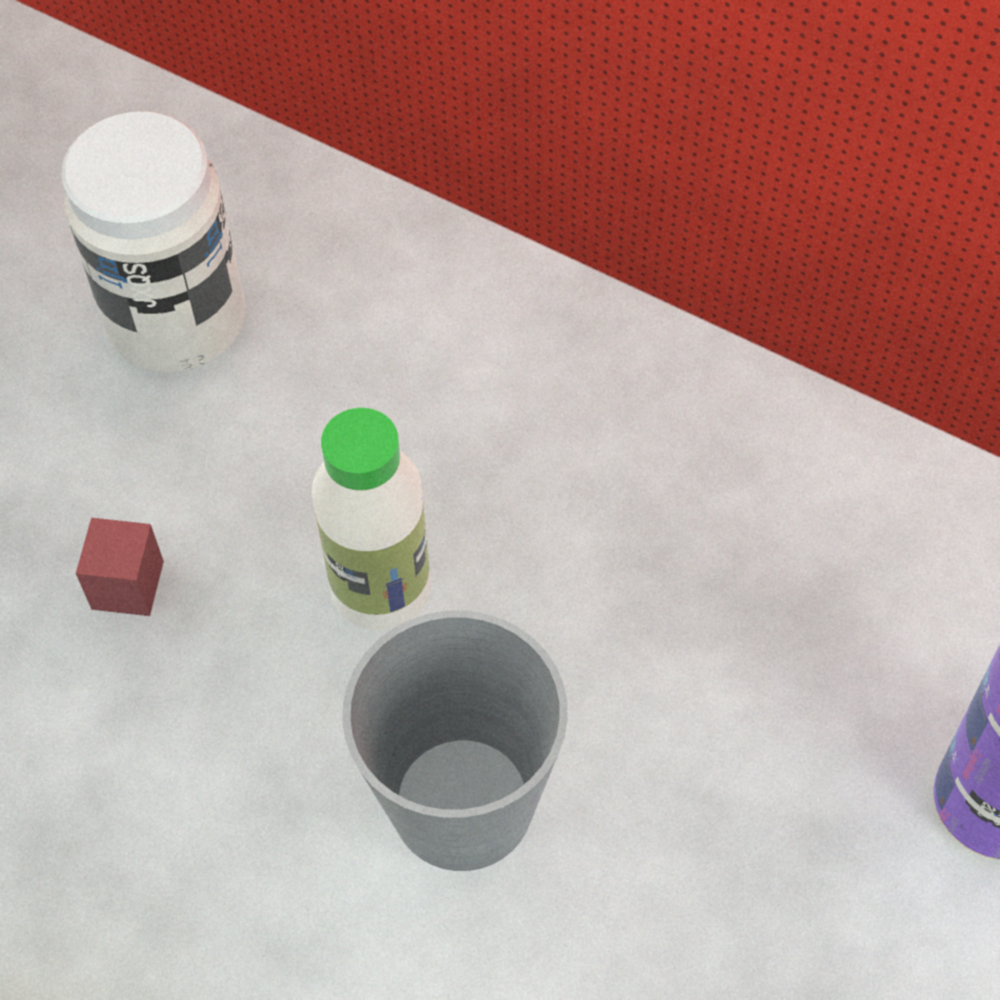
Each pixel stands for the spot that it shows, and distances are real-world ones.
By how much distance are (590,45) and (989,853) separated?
2.030 feet

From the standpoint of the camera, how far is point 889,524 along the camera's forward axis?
83.2 cm

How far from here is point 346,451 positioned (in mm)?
714

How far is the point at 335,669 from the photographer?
0.799 meters

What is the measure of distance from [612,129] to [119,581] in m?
0.567

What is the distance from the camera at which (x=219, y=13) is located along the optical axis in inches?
53.63

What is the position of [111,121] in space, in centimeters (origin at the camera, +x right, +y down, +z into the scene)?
(-16.9, -16.4, 80.8)

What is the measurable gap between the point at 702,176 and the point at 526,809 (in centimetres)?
61.8

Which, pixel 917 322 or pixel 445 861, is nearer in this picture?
pixel 445 861

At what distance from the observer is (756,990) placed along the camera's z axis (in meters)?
0.726

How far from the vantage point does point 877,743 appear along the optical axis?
2.553 feet

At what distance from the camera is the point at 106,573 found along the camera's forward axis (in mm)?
786

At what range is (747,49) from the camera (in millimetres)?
1097

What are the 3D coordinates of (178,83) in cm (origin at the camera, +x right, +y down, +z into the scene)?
(-16.8, -21.8, 97.2)

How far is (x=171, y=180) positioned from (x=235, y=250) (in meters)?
0.126

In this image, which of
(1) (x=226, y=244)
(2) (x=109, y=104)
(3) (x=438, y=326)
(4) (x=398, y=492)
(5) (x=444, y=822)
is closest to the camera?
(5) (x=444, y=822)

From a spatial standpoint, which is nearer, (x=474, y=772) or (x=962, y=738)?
(x=962, y=738)

